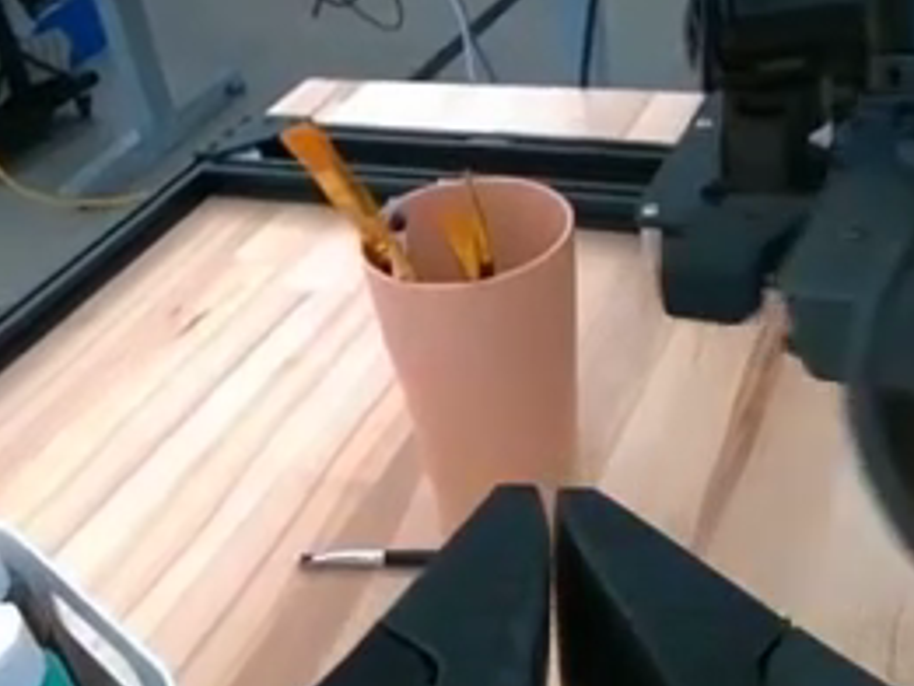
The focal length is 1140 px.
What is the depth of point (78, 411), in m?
0.579
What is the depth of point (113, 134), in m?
3.185
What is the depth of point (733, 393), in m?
0.512
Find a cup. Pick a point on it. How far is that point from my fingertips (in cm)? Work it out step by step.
Where the fingertips would meet: pixel (552, 548), depth ≈ 11.0 cm
Cup: pixel (481, 337), depth ≈ 38.6 cm
Ahead = object depth - fingertip depth = 38.6 - 11.0 = 27.6 cm
Right of the fingertips ≈ 0.2 cm
Down from the fingertips ≈ -2.3 cm
Total distance = √(ahead² + right² + down²) = √(27.6² + 0.2² + (-2.3)²) = 27.7 cm
